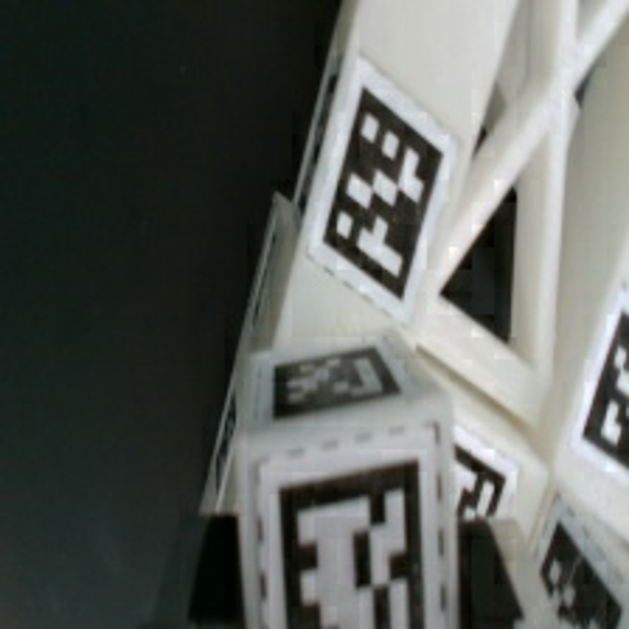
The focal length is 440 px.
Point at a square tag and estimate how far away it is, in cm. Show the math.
Location: (377, 197)
Endpoints: (323, 173), (442, 206)
Apparent span = √((442 − 323)² + (206 − 173)²) = 123 px
True span ≈ 2.7 cm
Depth = focal length × true span ÷ apparent span = 440 × 2.7 ÷ 123 = 9.7 cm
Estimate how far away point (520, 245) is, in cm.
12.0
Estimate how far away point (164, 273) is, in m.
0.191
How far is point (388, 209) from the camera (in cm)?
9.8
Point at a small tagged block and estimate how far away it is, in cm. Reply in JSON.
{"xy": [343, 459], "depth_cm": 6.2}
